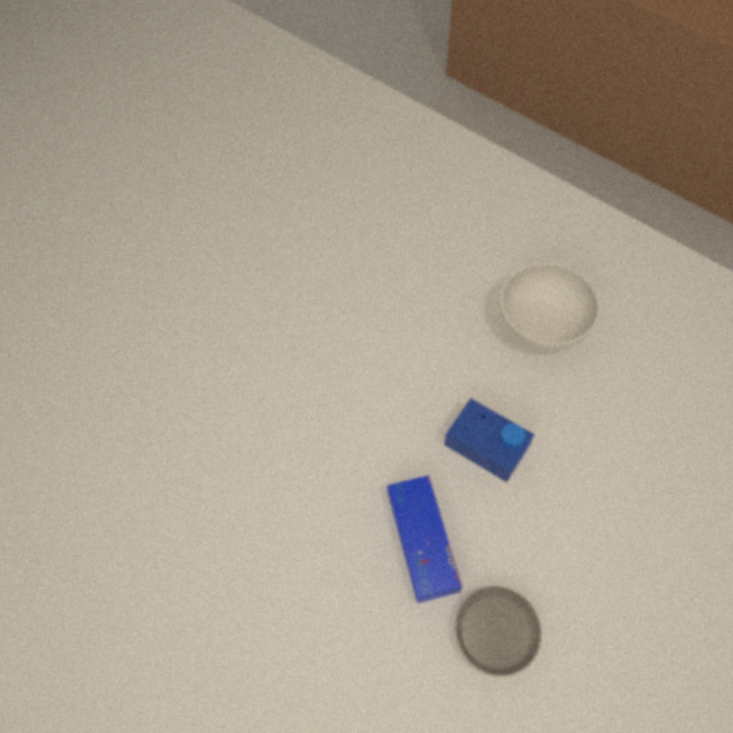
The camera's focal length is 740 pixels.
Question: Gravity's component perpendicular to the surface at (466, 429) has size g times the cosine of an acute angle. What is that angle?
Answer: 0°

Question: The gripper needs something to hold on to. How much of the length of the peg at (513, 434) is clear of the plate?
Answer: 0.9cm

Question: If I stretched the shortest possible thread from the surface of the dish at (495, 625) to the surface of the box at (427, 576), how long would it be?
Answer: 0.8cm

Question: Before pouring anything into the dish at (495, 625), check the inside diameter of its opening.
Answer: 7.2cm

